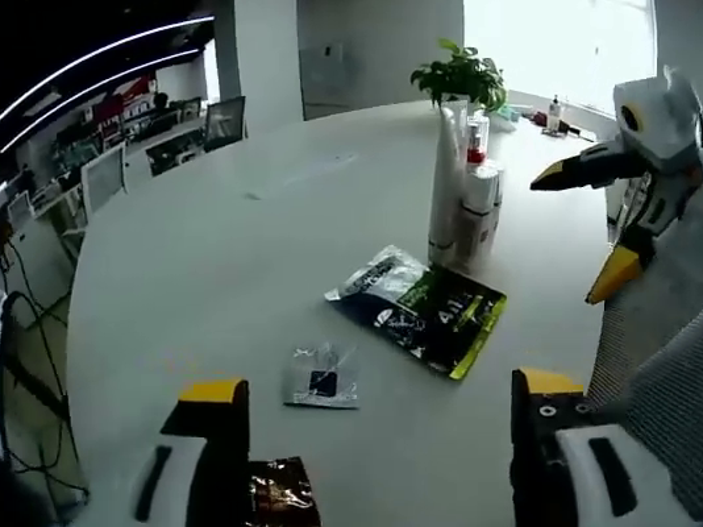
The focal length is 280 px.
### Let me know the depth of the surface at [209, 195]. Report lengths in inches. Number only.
21.8

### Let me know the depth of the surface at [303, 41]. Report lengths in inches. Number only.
111.1

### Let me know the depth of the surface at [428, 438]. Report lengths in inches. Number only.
6.7

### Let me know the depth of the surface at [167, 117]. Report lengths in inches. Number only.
98.7

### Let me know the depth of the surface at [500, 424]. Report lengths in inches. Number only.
6.5

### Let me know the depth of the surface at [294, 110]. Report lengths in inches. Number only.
106.8

